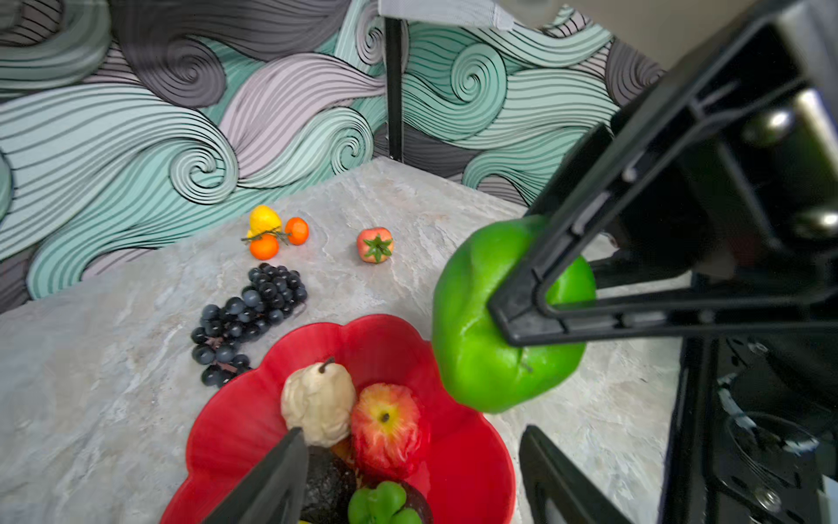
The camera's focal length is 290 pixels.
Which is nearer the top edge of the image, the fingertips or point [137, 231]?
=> Point [137, 231] is nearer the top of the image than the fingertips.
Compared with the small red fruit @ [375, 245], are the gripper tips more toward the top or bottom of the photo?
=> The gripper tips are nearer the bottom of the photo than the small red fruit @ [375, 245].
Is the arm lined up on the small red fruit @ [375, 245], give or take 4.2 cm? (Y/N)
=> N.
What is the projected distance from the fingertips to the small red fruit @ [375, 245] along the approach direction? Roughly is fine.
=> The along-axis distance from the fingertips to the small red fruit @ [375, 245] works out to 35 cm.
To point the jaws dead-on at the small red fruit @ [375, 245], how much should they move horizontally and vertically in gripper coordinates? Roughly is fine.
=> Aligning the claw with the small red fruit @ [375, 245] in the tool frame takes 6 cm to the left and 9 cm down.
